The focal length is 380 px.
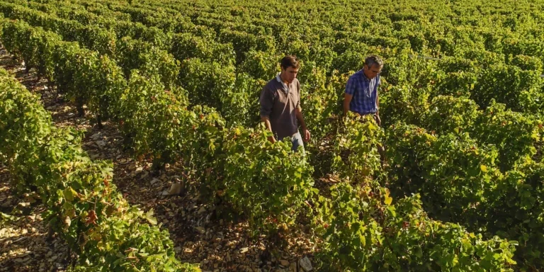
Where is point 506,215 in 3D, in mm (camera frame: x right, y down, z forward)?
(3090, 1049, 4953)

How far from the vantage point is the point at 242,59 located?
1453 centimetres

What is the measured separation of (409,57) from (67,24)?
14.1m

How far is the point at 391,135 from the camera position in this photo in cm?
599

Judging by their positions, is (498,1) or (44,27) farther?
(498,1)

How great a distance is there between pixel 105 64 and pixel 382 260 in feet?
26.0

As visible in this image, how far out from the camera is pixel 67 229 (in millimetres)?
4590

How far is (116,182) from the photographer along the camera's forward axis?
7.63 metres

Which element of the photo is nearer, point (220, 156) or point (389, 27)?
point (220, 156)

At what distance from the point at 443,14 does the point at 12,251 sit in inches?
1049

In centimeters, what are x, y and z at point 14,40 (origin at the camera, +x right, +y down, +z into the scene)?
(-943, -349, 1378)

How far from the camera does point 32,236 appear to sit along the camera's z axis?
239 inches

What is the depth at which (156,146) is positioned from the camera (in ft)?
23.5

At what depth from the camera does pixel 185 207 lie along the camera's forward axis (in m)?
6.70

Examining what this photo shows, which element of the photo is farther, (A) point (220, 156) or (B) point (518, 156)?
(B) point (518, 156)

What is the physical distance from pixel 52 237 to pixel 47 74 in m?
7.54

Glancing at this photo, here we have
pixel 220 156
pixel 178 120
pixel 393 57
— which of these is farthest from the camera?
pixel 393 57

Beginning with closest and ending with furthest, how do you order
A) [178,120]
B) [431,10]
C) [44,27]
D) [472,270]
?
[472,270] → [178,120] → [44,27] → [431,10]

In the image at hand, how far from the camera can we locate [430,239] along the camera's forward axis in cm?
377

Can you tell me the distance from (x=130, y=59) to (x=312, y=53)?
5841mm

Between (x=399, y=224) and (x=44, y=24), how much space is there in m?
19.0

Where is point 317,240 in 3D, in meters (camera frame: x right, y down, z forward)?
(0.70, 1.61, 5.80)

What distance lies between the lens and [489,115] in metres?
7.04
